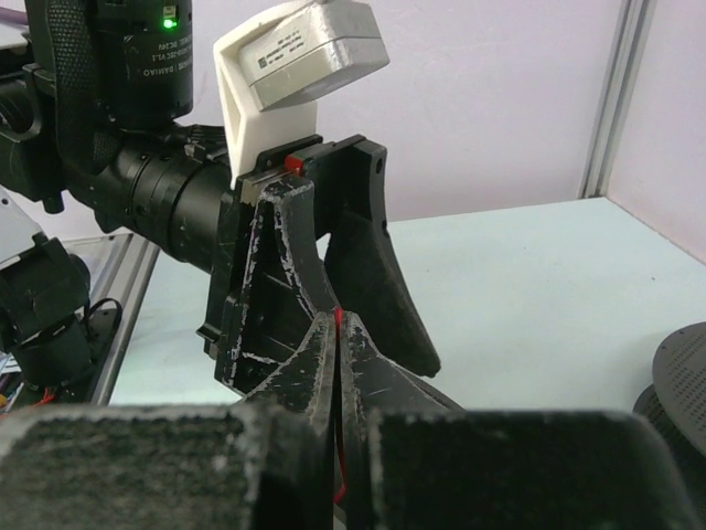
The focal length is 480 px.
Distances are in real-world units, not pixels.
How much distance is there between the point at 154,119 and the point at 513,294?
1.521 feet

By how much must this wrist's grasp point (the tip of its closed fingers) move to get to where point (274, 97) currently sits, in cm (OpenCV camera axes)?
(-2.4, -7.7, 1.9)

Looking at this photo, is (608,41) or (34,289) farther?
(608,41)

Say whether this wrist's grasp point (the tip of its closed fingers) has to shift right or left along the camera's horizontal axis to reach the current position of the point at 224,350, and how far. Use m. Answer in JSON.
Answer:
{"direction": "left", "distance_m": 0.051}

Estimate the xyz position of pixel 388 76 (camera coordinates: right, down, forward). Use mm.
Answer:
(51, -269, 681)

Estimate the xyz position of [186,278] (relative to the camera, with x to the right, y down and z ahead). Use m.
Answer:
(-0.221, 0.018, 0.625)

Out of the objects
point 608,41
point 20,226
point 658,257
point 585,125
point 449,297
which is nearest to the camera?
point 20,226

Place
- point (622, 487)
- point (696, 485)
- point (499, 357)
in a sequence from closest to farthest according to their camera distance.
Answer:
point (622, 487) → point (696, 485) → point (499, 357)

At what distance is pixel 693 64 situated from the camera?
60.8cm

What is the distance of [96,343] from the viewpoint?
1.658ft

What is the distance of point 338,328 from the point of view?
12.7cm

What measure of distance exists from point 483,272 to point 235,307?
466 millimetres

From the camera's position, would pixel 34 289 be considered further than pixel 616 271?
No

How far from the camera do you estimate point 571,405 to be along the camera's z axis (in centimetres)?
42.6

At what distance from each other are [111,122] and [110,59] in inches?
1.13

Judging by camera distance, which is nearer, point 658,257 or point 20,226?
point 20,226

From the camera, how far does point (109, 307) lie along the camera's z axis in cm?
57.5

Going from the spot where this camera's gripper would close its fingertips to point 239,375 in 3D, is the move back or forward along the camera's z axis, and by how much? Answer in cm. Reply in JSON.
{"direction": "forward", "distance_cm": 5.7}

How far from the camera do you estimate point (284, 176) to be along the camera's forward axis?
184 mm

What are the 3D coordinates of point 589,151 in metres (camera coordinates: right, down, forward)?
(0.392, -0.188, 0.795)

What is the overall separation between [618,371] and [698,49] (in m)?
0.43

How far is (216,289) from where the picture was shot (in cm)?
20.0

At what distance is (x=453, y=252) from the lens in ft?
2.13

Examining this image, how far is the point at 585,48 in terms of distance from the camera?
70.3cm

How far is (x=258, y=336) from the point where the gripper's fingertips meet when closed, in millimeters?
63

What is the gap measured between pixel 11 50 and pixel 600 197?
2.696ft

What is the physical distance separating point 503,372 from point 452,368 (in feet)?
0.16
